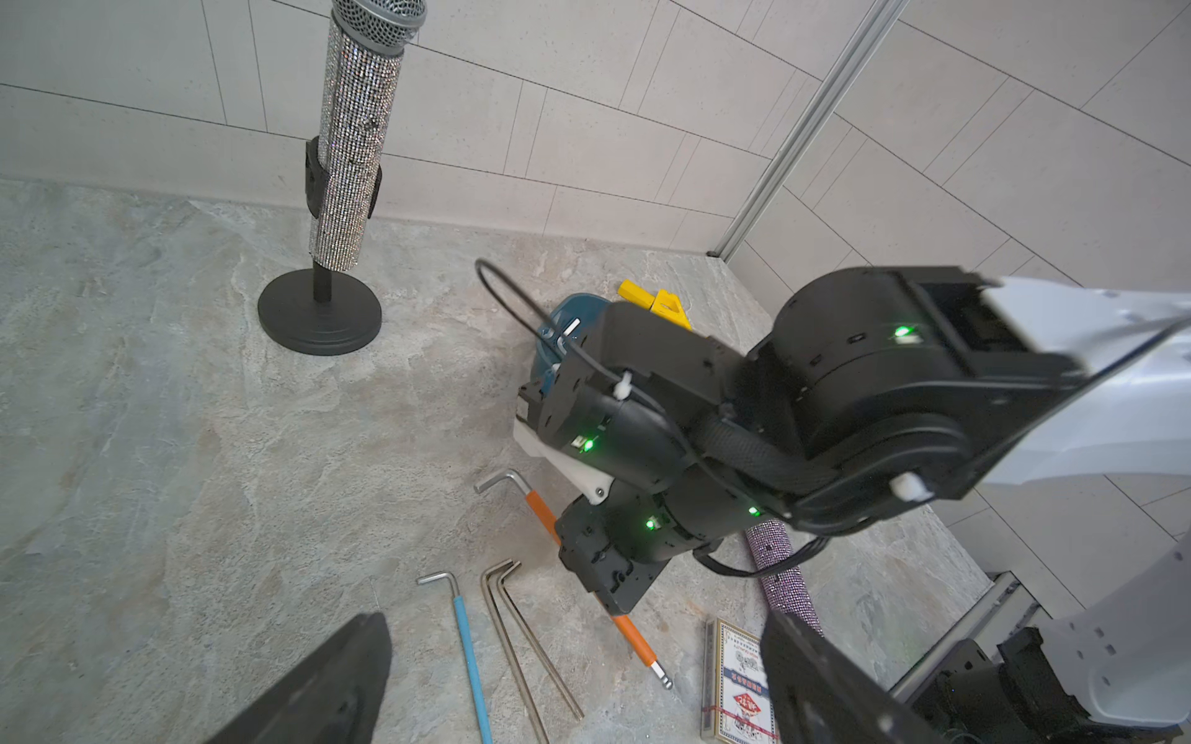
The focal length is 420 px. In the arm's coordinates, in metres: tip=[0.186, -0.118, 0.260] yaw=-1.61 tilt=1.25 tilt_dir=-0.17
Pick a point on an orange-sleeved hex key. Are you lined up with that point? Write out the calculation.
Orange-sleeved hex key: at (510, 473)
Spot straight below the gripper: (439, 738)
Gap right in the picture ≈ 0.022 m
Gap up in the picture ≈ 0.180 m
Picture right, in the arm's axes = (cos(yaw), sin(yaw)) = (cos(-1.61), sin(-1.61)) = (-0.039, -0.999)
Picture up, in the arm's axes = (-sin(yaw), cos(yaw)) = (0.999, -0.039)
Move = gap right × picture right + gap up × picture up = 0.022 × (-0.039, -0.999) + 0.180 × (0.999, -0.039) = (0.179, -0.029) m
Target = tip + move = (0.186, -0.118) + (0.179, -0.029) = (0.365, -0.147) m
Length of the move = √(0.179² + (-0.029)²) = 0.181 m
Lined up (within 0.02 m)? 0.181 ≥ 0.02, so no
